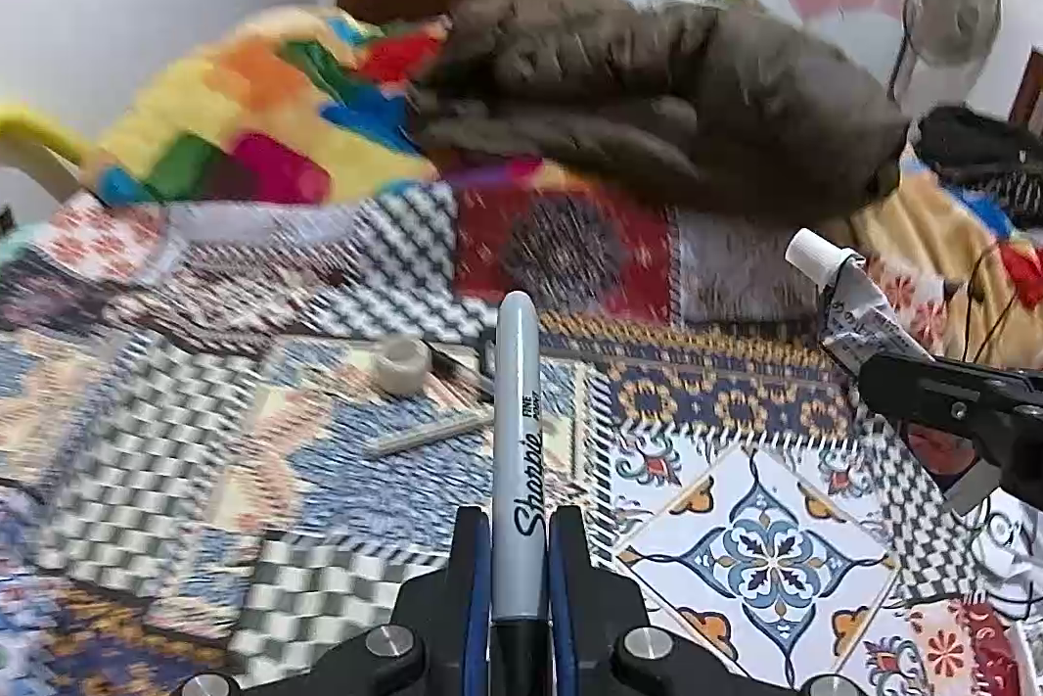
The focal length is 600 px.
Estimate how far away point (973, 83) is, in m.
1.449
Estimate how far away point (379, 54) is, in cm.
83.2
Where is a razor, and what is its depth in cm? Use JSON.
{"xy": [425, 433], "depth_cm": 38.0}
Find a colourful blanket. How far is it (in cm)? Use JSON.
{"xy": [268, 107], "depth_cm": 63.5}
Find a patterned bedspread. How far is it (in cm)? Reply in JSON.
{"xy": [288, 488], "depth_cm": 34.2}
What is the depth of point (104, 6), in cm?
102.4
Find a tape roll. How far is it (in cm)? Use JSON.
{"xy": [405, 364], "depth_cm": 39.3}
